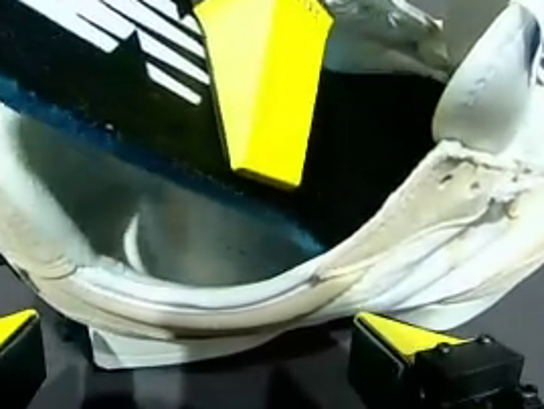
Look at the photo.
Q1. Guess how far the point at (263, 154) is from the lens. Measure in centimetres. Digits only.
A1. 7.6

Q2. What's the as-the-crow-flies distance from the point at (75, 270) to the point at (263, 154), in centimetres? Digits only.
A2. 5.7

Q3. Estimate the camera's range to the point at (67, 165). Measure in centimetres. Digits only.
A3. 9.8

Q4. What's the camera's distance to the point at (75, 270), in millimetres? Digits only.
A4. 97

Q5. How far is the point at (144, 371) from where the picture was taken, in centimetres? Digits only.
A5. 17.0

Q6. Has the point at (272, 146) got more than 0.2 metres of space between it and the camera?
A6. No

